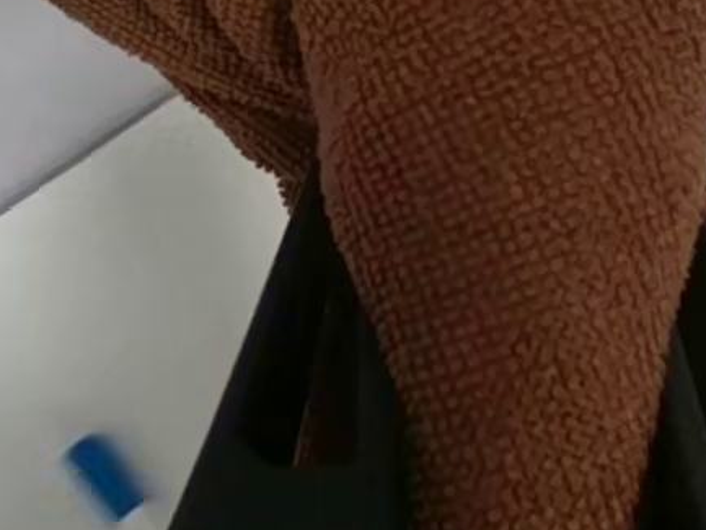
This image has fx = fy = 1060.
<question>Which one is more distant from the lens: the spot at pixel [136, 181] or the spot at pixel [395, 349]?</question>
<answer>The spot at pixel [136, 181]</answer>
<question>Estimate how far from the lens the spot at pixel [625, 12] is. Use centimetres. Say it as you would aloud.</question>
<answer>Eight centimetres</answer>
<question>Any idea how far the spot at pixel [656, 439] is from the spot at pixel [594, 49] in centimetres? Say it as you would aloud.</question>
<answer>Three centimetres</answer>
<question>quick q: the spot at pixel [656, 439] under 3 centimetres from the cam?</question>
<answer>No</answer>
